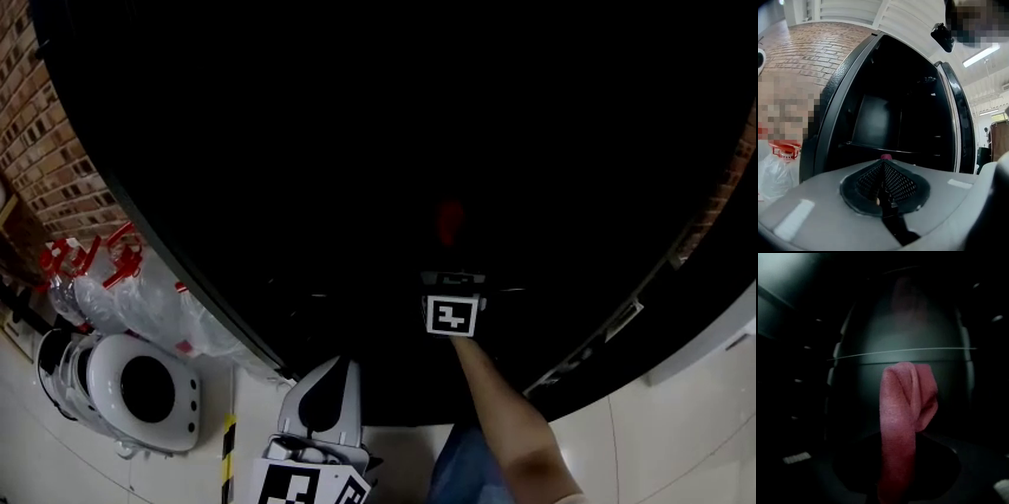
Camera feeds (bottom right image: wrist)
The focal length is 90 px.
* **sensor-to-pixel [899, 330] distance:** 6.4 inches
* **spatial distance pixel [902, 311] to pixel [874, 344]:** 3.6 inches
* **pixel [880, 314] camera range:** 7.5 inches
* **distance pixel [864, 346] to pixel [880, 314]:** 3.3 inches
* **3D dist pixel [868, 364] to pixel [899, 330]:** 3.3 inches
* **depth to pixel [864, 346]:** 7.2 inches
